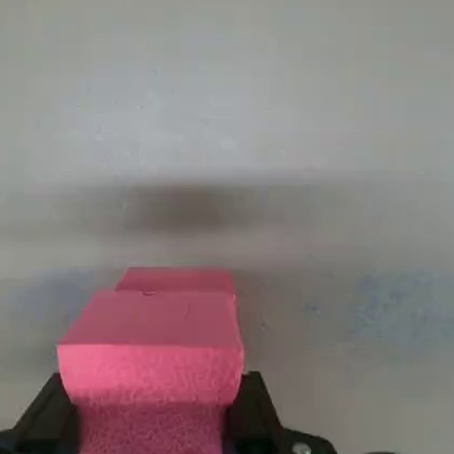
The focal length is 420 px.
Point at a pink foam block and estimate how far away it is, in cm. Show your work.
Position in the image: (151, 360)
Opposite edges: (72, 397), (233, 397)
Apparent size = 233 − 72 = 161 px
Real size ≈ 4.7 cm
Distance = focal length × real size / apparent size = 420 × 4.7 / 161 = 12.3 cm
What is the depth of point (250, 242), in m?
0.259
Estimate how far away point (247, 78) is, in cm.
24.0
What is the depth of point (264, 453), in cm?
10.1
